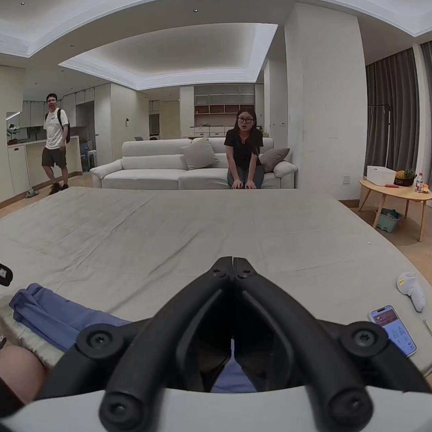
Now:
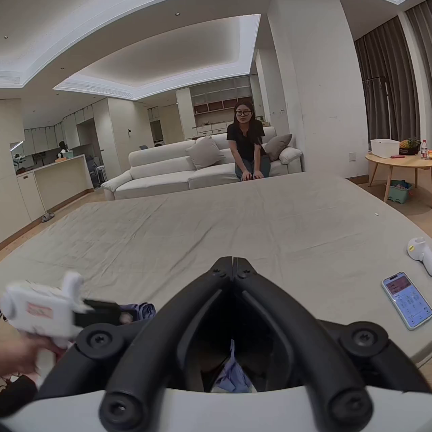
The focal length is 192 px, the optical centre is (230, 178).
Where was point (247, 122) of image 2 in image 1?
[248, 130]
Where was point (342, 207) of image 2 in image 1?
[334, 230]
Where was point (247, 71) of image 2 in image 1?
[254, 79]
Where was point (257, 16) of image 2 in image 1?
[274, 26]
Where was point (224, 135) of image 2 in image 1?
[221, 139]
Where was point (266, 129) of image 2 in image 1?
[265, 140]
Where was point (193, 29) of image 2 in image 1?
[208, 29]
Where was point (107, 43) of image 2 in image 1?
[121, 28]
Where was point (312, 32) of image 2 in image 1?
[326, 51]
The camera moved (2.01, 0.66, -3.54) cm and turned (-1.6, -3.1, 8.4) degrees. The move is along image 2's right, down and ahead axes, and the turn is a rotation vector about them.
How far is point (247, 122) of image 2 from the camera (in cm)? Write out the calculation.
Match in image 1: (248, 130)
Lens distortion: small
Without the rotation = (248, 130) rotated by (1.6, 3.1, -8.4) degrees = (251, 121)
Disparity in x = 251 - 247 = 4 px, too small to triangulate
Depth ≈ 189.2 cm
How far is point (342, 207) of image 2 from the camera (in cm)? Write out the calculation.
Match in image 1: (334, 230)
Lens distortion: too large to triangulate
Depth ≈ 67.4 cm
